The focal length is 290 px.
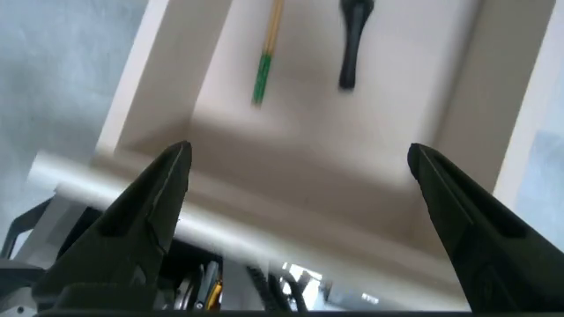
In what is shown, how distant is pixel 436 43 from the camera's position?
383 millimetres

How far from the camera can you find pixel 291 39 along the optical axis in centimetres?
39.2

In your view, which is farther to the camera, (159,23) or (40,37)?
(40,37)

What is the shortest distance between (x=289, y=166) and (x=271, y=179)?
30 mm

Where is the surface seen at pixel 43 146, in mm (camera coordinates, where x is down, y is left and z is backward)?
(-40, 757, -909)

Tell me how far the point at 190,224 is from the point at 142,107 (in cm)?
12.5

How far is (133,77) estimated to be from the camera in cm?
24.7

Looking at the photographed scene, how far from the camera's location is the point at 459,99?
1.192ft

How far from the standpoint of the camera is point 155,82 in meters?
0.273

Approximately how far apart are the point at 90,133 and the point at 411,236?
0.961 m

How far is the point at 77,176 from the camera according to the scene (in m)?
0.217

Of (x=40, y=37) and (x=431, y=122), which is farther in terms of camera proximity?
(x=40, y=37)

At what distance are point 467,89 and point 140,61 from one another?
0.369m

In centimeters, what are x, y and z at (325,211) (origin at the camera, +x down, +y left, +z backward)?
(7.2, -6.2, -38.8)

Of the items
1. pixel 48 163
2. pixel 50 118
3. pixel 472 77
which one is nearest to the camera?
pixel 48 163

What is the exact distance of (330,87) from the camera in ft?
1.292

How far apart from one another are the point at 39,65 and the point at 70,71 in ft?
0.362

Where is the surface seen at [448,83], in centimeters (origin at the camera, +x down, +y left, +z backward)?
(-10.2, -22.7, -38.2)

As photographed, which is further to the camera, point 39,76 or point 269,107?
point 39,76

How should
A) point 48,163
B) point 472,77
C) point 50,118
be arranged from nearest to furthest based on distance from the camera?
point 48,163
point 472,77
point 50,118

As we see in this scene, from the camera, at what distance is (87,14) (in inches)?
36.39

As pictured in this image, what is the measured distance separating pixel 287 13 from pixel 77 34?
88.0 cm

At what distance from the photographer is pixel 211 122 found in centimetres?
39.9
